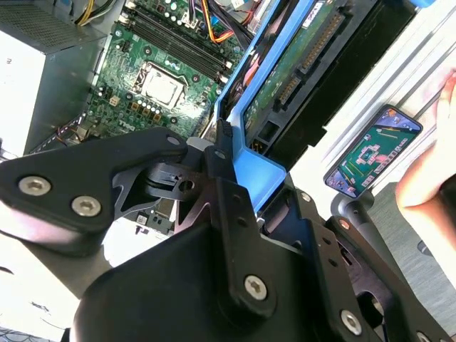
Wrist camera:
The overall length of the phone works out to 16.3 cm.
